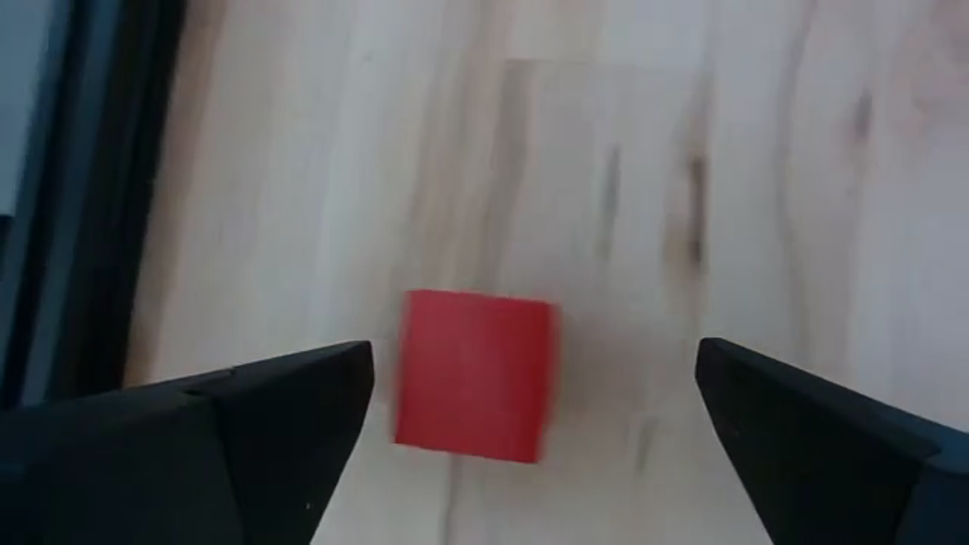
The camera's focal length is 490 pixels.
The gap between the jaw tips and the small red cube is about 0.9 inches.
